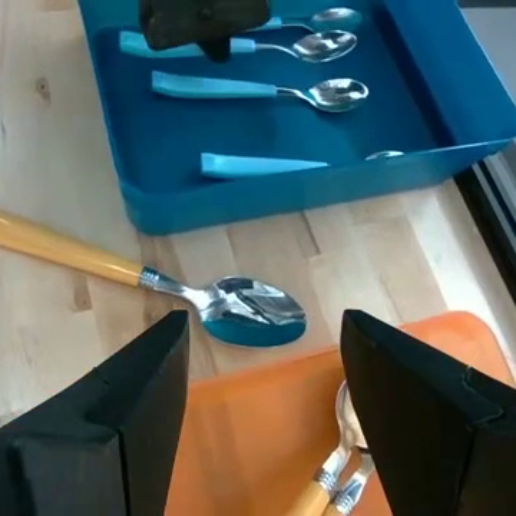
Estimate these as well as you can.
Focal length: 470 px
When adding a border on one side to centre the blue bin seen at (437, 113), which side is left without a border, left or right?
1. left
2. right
1. left
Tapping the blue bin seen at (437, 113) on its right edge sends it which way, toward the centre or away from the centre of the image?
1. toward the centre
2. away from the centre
1. toward the centre
